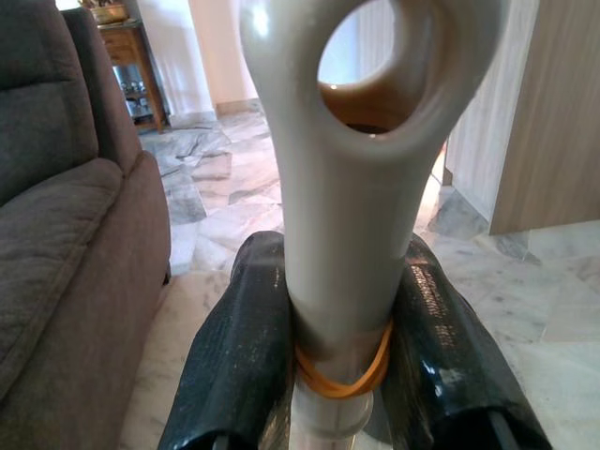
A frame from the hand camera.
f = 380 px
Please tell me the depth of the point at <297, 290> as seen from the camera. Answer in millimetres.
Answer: Around 64 mm
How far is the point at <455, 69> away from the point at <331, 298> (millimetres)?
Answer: Around 46 mm
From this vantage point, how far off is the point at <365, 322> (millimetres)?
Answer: Around 65 mm
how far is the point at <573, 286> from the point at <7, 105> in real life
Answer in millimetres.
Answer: Around 1554 mm
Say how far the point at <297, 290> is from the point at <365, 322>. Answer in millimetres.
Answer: Around 13 mm
